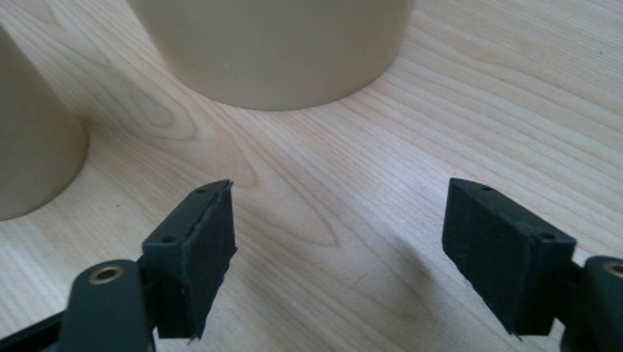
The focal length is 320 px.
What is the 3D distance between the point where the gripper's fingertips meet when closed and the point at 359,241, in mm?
20

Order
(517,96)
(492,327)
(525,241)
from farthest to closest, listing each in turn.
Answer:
(517,96) → (492,327) → (525,241)

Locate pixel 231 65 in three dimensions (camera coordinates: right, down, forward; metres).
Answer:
(-0.030, -0.042, 0.122)

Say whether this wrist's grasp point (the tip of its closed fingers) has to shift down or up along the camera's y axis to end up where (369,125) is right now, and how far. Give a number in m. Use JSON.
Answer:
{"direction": "up", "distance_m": 0.029}

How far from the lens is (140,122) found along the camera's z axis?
0.14 m

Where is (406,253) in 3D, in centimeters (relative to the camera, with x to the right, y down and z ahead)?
(3.4, 2.8, 11.5)

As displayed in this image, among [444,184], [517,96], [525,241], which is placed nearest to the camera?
[525,241]

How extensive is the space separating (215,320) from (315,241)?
0.04 m

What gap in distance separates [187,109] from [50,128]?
51mm

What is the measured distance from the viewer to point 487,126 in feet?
0.47

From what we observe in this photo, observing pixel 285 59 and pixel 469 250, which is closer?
pixel 469 250

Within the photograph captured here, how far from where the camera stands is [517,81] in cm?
15.5

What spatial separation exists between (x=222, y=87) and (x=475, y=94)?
0.382 ft

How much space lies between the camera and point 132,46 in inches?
6.57

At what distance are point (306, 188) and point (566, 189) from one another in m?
0.10

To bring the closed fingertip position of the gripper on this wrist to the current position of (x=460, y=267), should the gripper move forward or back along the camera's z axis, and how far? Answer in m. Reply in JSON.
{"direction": "back", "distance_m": 0.029}

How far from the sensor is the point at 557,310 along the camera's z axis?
2.45 inches

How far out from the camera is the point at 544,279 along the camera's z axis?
61 mm

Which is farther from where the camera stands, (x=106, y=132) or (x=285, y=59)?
(x=106, y=132)

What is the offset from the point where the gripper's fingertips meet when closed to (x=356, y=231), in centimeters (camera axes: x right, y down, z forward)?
(0.8, 1.4, 0.7)

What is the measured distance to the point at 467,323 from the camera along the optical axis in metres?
0.10

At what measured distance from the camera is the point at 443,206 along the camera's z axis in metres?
0.12

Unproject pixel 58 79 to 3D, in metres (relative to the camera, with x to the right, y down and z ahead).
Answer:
(-0.124, -0.047, 0.155)

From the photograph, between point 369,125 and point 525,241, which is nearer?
point 525,241

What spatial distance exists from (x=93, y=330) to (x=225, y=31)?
9.5 centimetres

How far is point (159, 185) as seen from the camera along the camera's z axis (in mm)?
128

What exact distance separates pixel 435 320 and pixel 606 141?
0.11 metres
